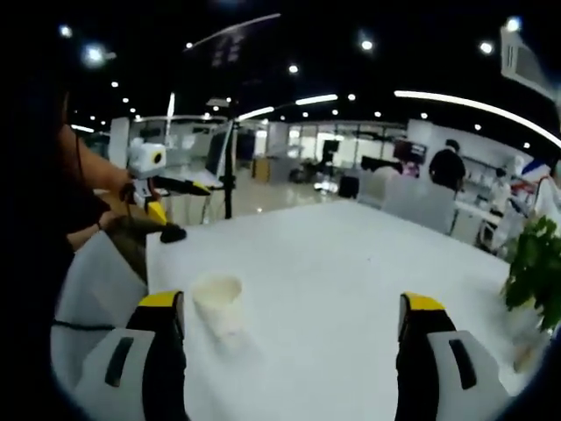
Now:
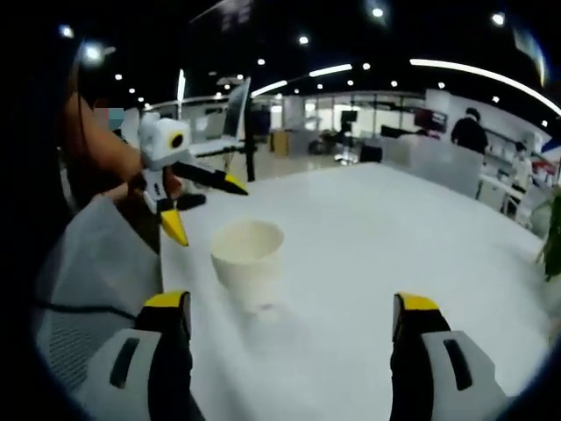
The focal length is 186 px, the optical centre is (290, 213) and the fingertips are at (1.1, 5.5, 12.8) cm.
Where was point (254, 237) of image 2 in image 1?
[224, 284]
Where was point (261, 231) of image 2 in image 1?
[230, 284]
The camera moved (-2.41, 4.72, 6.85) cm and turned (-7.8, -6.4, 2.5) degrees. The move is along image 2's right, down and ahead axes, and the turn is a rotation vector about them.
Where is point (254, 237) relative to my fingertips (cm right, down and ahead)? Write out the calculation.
In image 1: (224, 284)
Lens distortion: too large to triangulate
Depth ≈ 18.4 cm
Right of the camera = (x - centre x) * depth / focal length = (254 - 290) * 18.4 / 186 = -3.6 cm
Down from the camera = (y - centre y) * depth / focal length = (237 - 213) * 18.4 / 186 = 2.4 cm
From the fingertips = (right, down, depth) - fingertips = (-3.6, 2.4, 18.4) - (1.1, 5.5, 12.8) = (-4.7, -3.1, 5.6) cm
Between the fingers? no
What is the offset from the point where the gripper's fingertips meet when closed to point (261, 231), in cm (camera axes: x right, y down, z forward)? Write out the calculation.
In image 1: (230, 284)
Lens distortion: too large to triangulate
Depth ≈ 18.3 cm
Right of the camera = (x - centre x) * depth / focal length = (261 - 290) * 18.3 / 186 = -2.9 cm
Down from the camera = (y - centre y) * depth / focal length = (231 - 213) * 18.3 / 186 = 1.8 cm
From the fingertips = (right, down, depth) - fingertips = (-2.9, 1.8, 18.3) - (1.1, 5.5, 12.8) = (-4.0, -3.7, 5.5) cm
Between the fingers? no
